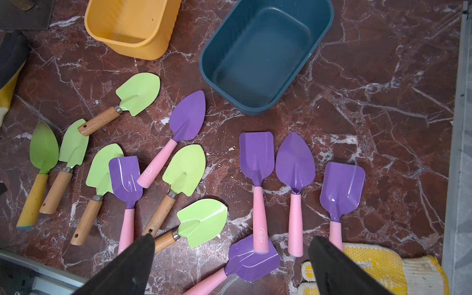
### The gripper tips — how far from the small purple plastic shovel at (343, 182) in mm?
292

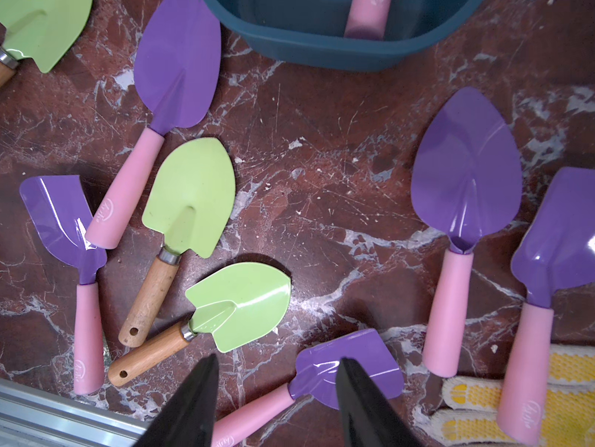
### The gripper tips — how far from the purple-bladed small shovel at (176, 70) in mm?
219

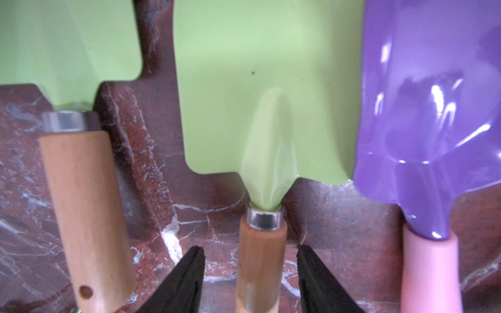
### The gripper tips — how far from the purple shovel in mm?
90

